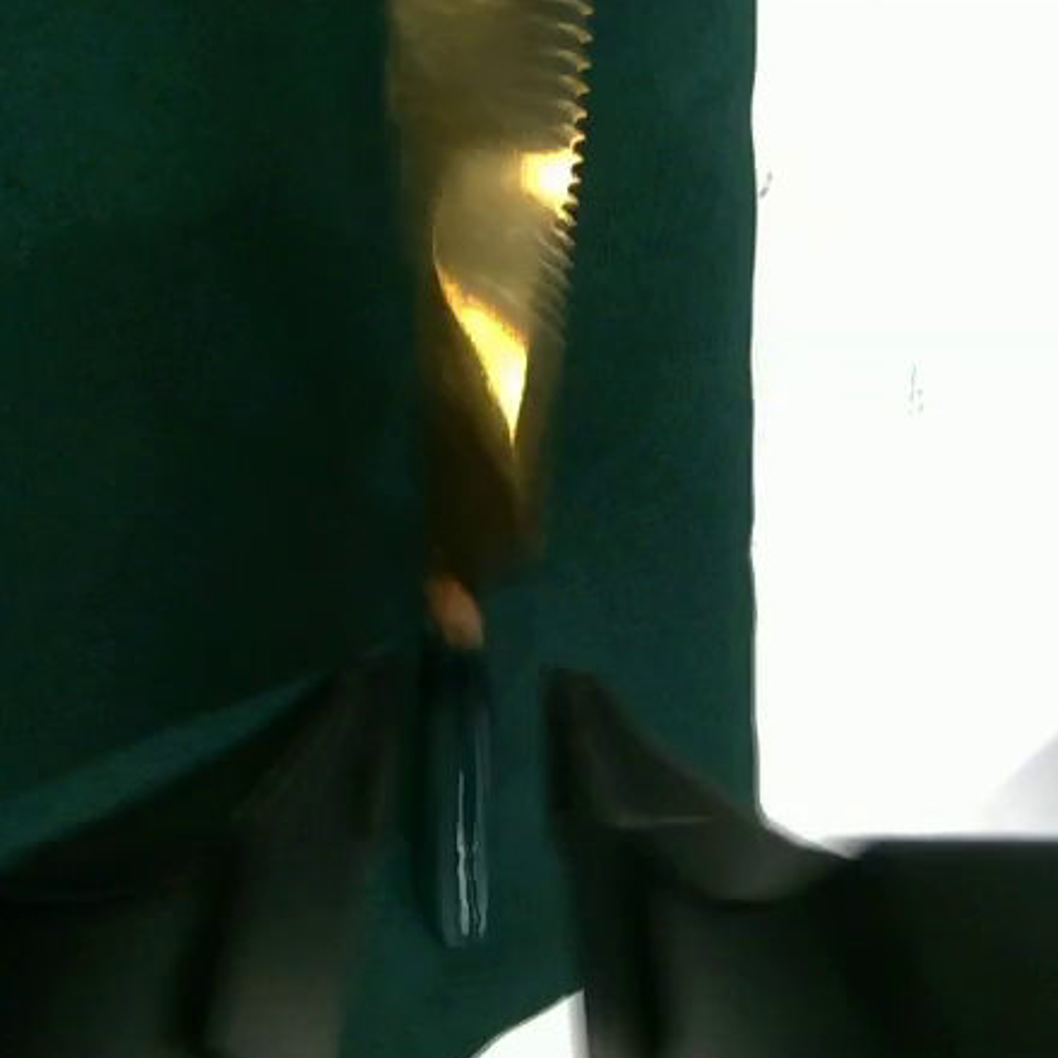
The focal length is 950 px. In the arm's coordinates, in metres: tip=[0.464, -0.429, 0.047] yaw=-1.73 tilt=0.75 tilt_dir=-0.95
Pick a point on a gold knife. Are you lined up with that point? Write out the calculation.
Gold knife: pixel (489, 263)
Going straight down, the gripper lands at: (426, 659)
Gap right in the picture ≈ 0.011 m
Gap up in the picture ≈ 0.063 m
Picture right, in the arm's axes = (cos(yaw), sin(yaw)) = (cos(-1.73), sin(-1.73)) = (-0.159, -0.987)
Picture up, in the arm's axes = (-sin(yaw), cos(yaw)) = (0.987, -0.159)
Move = gap right × picture right + gap up × picture up = 0.011 × (-0.159, -0.987) + 0.063 × (0.987, -0.159) = (0.060, -0.021) m
Target = tip + move = (0.464, -0.429) + (0.060, -0.021) = (0.524, -0.450) m
Distance to move = √(0.060² + (-0.021)²) = 0.064 m
Lined up (within 0.02 m)? 0.064 ≥ 0.02, so no
